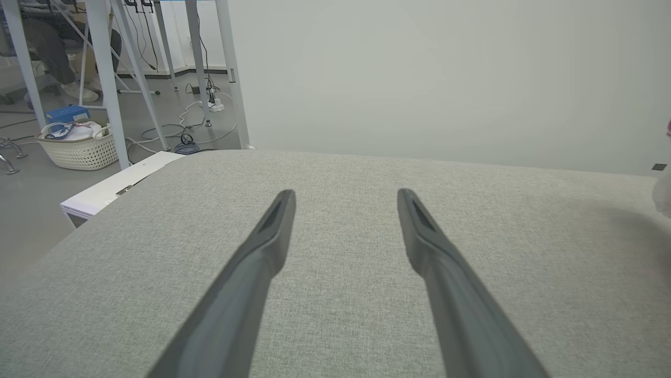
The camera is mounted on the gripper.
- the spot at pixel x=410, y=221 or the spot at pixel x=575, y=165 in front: the spot at pixel x=410, y=221
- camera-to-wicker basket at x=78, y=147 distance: 104.1 cm
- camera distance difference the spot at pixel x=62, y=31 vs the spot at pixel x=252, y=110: 105.0 cm
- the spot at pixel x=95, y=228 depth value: 30.2 cm
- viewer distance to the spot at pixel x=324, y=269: 24.0 cm
